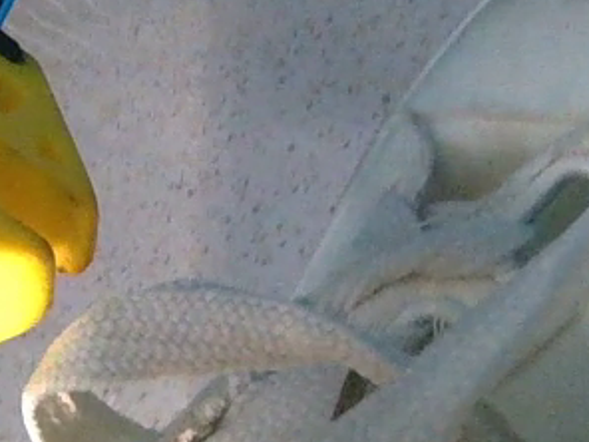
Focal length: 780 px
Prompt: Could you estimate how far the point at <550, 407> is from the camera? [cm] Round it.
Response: 11

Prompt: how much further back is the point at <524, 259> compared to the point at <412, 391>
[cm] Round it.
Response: 4

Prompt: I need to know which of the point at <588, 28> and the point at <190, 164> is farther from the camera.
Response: point at <190, 164>

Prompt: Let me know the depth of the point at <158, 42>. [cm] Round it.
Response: 36

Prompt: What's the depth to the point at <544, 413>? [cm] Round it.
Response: 11

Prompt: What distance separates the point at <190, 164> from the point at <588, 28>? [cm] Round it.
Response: 19

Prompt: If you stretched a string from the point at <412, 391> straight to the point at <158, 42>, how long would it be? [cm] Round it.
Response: 31

